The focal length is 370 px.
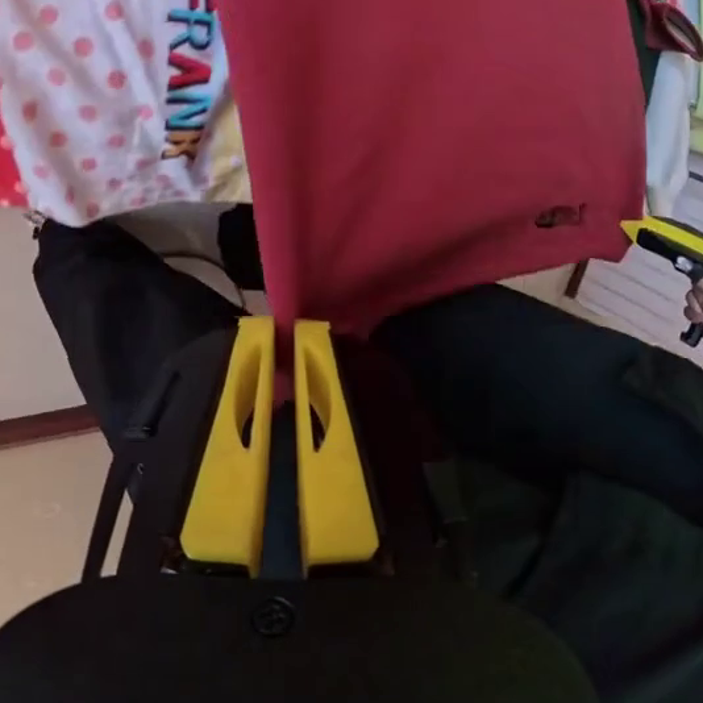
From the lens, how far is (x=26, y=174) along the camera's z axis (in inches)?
4.44

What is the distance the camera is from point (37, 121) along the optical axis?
9.8 cm

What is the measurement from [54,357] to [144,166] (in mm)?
797

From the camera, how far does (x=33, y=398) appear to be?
0.696 m

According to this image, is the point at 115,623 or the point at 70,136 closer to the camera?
the point at 115,623

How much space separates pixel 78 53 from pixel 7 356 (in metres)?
0.848

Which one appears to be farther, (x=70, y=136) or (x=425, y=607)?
(x=70, y=136)

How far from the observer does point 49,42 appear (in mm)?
80

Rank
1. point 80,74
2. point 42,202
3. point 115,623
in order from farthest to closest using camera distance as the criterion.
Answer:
point 42,202 → point 80,74 → point 115,623

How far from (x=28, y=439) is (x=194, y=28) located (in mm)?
1005

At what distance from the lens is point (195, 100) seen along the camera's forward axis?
134 mm

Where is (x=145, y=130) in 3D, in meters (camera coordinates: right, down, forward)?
(-0.091, -0.101, 0.132)

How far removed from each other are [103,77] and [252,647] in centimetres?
19.0

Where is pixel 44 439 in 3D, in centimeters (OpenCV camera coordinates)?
(-76.2, 23.9, 71.3)

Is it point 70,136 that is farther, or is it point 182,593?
point 70,136

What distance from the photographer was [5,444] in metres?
0.646

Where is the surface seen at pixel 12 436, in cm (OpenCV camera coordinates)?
(-83.4, 23.3, 66.2)

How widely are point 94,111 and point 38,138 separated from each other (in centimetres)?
2.8

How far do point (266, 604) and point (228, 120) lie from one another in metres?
0.191

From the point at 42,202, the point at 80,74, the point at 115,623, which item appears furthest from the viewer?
the point at 42,202

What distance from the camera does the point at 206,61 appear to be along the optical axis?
125 millimetres

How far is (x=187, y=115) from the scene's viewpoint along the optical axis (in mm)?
137

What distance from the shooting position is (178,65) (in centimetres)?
11.9
